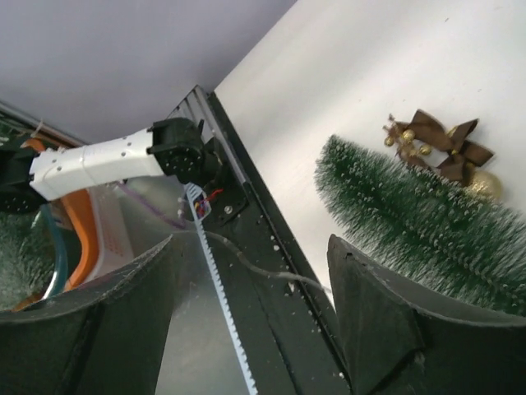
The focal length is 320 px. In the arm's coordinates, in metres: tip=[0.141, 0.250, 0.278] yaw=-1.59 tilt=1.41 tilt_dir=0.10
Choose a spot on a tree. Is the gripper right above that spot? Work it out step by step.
Tree: pixel (454, 240)
Where the gripper would land: (404, 316)
Gap right in the image ≈ 0.068 m
Gap up in the image ≈ 0.053 m
Image right, in the arm's axes = (cos(yaw), sin(yaw)) = (cos(-1.59), sin(-1.59)) = (-0.019, -1.000)
Image up, in the arm's axes = (-sin(yaw), cos(yaw)) = (1.000, -0.019)
Move = gap right × image right + gap up × image up = 0.068 × (-0.019, -1.000) + 0.053 × (1.000, -0.019) = (0.052, -0.069) m
Goal = tip + move = (0.141, 0.250) + (0.052, -0.069) = (0.193, 0.181) m
Distance to move = √(0.052² + (-0.069)²) = 0.086 m
Lined up (within 0.02 m)? 0.086 ≥ 0.02, so no
